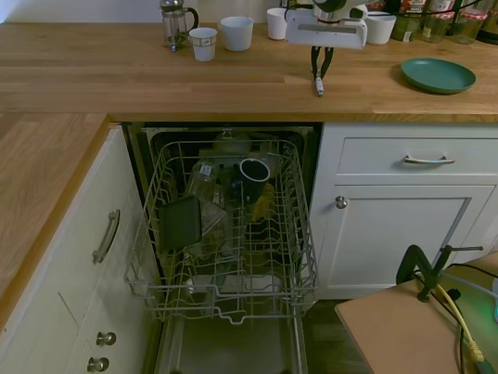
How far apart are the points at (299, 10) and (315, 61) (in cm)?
13.7
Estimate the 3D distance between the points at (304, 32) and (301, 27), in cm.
1.3
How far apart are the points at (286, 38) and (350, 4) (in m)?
0.22
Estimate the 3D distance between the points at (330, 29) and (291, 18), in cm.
9.9
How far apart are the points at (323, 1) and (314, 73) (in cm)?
27.7
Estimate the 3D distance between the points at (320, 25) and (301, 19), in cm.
4.7
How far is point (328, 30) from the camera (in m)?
0.90
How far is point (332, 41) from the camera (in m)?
0.91
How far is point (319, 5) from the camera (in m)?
0.73
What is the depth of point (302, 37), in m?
0.91
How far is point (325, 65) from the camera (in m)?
0.96
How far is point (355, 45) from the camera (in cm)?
90.7
